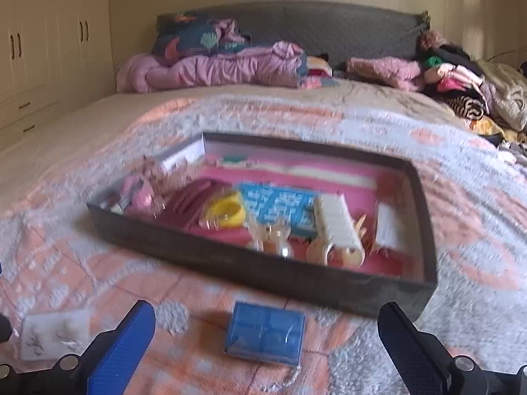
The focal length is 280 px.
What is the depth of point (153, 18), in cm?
187.6
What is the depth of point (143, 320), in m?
0.098
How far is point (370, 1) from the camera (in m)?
1.474
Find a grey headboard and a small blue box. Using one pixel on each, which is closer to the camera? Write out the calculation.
Grey headboard: at (342, 30), depth ≈ 153.9 cm
Small blue box: at (262, 333), depth ≈ 14.4 cm
Comparison: 14.4 < 153.9
Closer: small blue box
